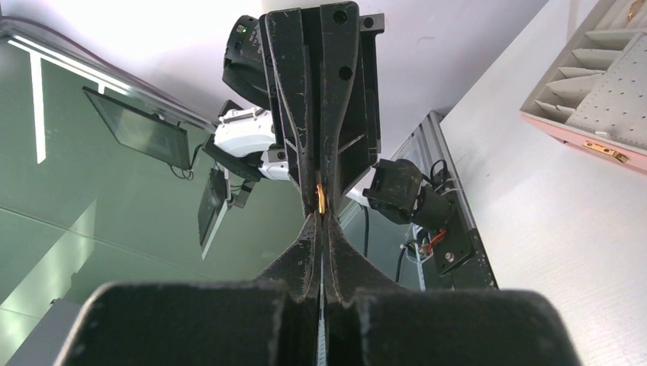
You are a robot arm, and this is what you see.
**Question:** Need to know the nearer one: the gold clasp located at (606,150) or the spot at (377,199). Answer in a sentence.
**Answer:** Between the gold clasp located at (606,150) and the spot at (377,199), the one closer to the camera is the gold clasp located at (606,150).

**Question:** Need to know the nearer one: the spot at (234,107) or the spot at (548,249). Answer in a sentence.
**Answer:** Between the spot at (234,107) and the spot at (548,249), the one closer to the camera is the spot at (548,249).

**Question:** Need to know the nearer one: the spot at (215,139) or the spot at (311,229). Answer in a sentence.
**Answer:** Between the spot at (215,139) and the spot at (311,229), the one closer to the camera is the spot at (311,229).

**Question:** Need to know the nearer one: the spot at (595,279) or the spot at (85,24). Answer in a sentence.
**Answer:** Between the spot at (595,279) and the spot at (85,24), the one closer to the camera is the spot at (595,279).

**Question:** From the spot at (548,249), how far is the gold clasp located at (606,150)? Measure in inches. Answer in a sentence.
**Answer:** The distance from the spot at (548,249) to the gold clasp located at (606,150) is 5.4 in.

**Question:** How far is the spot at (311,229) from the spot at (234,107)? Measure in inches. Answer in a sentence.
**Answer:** Measured in 3D, the distance from the spot at (311,229) to the spot at (234,107) is 17.9 in.

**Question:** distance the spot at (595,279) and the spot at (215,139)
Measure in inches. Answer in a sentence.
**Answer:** The vector from the spot at (595,279) to the spot at (215,139) has a length of 19.6 in.

